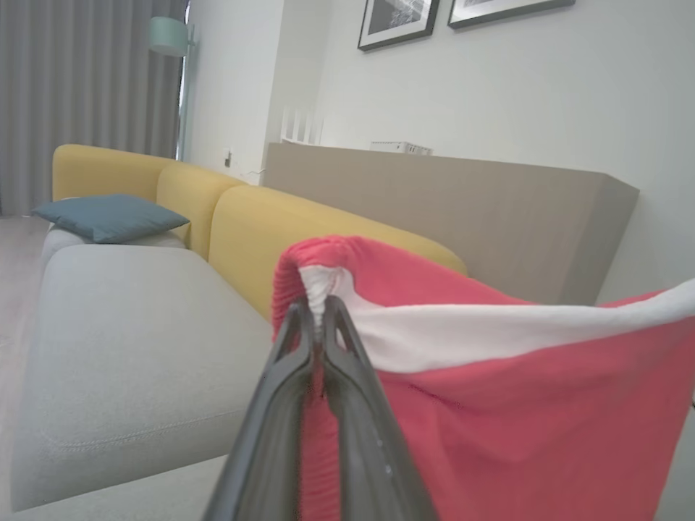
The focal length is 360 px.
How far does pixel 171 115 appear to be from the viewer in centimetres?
322.8

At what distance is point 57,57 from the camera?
260.2 cm

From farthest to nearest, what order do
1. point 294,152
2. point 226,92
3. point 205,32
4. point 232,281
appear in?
point 205,32 > point 226,92 > point 294,152 > point 232,281

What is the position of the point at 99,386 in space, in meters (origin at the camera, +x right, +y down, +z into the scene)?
(-0.432, 0.219, 0.566)

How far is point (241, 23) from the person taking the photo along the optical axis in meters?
2.12

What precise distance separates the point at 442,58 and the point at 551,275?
951mm

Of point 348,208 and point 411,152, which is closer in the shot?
point 411,152

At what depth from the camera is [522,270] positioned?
0.84 metres

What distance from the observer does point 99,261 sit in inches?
43.85

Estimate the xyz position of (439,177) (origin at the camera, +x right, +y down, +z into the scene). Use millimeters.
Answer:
(252, -230, 1020)

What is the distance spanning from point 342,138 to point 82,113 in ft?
8.23

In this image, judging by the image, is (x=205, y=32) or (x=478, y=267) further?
(x=205, y=32)

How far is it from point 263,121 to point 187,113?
5.321 feet

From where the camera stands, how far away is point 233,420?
0.62m

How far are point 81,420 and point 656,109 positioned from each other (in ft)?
4.40

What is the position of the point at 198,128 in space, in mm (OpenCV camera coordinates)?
(-1206, -1070, 2793)

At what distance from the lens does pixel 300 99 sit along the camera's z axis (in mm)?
1890

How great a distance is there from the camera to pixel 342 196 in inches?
53.42

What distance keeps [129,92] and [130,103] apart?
0.10 metres

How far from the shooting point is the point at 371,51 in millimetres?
1641

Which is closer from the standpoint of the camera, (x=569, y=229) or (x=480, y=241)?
(x=569, y=229)

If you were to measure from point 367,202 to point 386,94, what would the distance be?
0.61 m

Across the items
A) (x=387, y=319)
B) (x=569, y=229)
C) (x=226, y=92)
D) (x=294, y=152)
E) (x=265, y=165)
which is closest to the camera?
(x=387, y=319)
